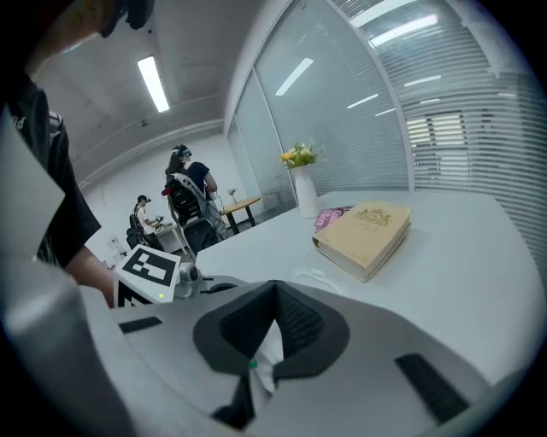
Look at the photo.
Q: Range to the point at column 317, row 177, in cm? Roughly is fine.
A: Relative to the camera, the point at column 317, row 177 sits at a depth of 106 centimeters.
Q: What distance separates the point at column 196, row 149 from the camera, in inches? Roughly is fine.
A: From where the picture was taken, the point at column 196, row 149 is about 116 inches away.
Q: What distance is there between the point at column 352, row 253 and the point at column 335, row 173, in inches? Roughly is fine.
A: The point at column 352, row 253 and the point at column 335, row 173 are 33 inches apart.
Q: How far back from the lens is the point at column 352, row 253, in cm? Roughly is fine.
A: The point at column 352, row 253 lies at roughly 22 centimeters from the camera.
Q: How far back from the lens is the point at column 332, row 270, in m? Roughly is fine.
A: The range from the camera to the point at column 332, row 270 is 0.26 meters.
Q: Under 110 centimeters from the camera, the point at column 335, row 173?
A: Yep.
